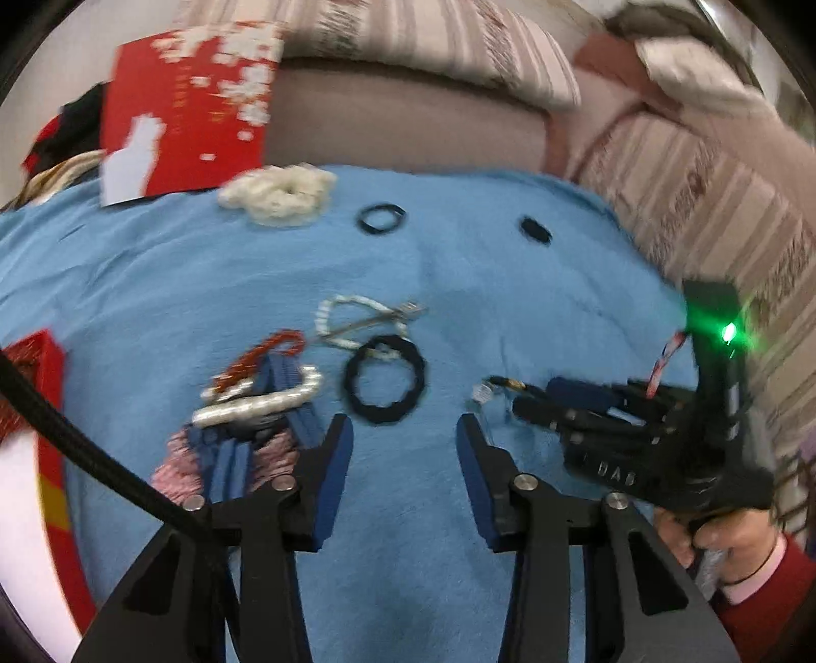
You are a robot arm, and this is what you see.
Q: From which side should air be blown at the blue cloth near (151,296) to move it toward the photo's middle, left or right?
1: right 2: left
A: 2
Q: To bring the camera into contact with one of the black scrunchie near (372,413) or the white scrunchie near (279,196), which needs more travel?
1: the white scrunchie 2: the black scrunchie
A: 1
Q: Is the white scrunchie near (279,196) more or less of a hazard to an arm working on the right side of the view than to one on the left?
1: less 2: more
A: 1
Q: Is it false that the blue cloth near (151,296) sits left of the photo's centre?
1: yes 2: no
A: 2
